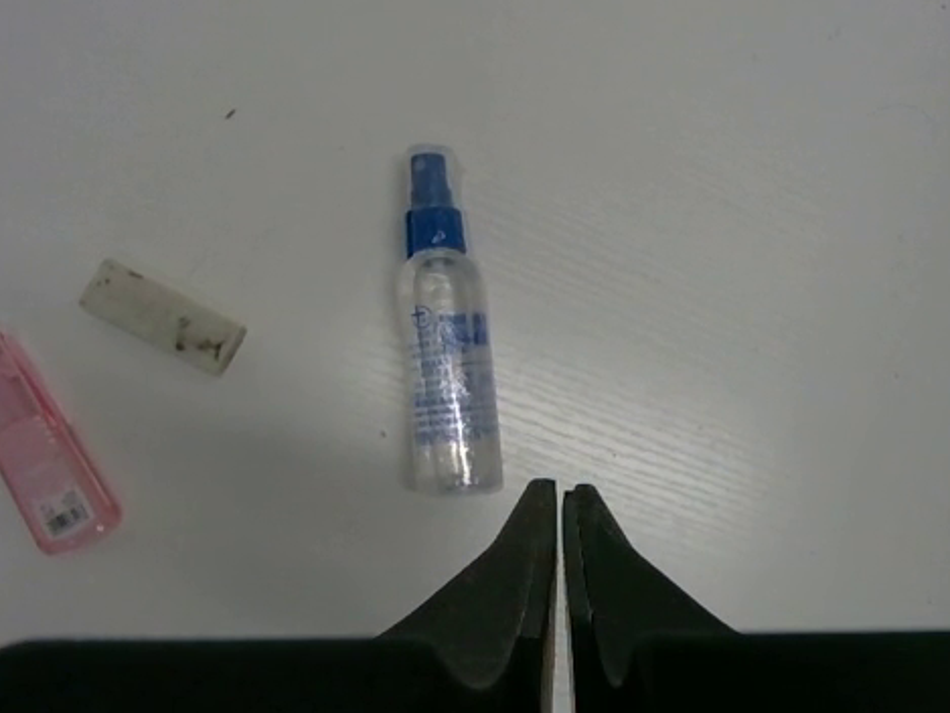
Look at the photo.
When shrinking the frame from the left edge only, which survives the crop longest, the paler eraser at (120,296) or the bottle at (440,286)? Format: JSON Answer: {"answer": "the bottle"}
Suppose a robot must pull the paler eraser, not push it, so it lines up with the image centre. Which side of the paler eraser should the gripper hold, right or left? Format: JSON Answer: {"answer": "right"}
